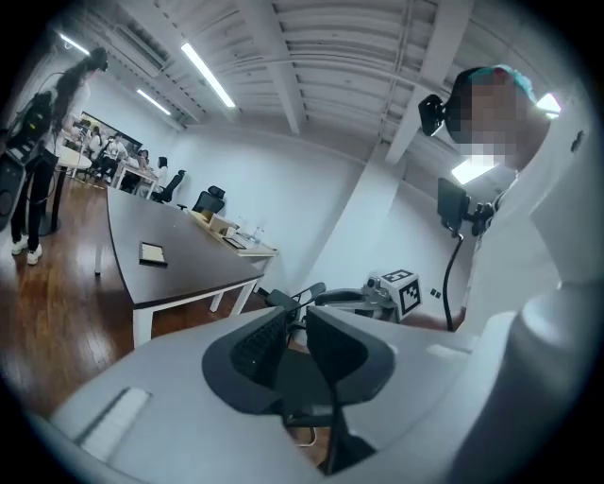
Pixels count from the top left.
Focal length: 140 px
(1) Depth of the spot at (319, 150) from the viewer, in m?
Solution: 1.929 m
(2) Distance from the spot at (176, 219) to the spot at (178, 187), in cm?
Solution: 271.7 cm
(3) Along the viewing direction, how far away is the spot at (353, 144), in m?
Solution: 1.787 m
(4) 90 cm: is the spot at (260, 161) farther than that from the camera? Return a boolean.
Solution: true
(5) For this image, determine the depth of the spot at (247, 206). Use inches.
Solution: 83.5 in
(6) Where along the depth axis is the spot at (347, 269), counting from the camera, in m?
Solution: 1.607 m
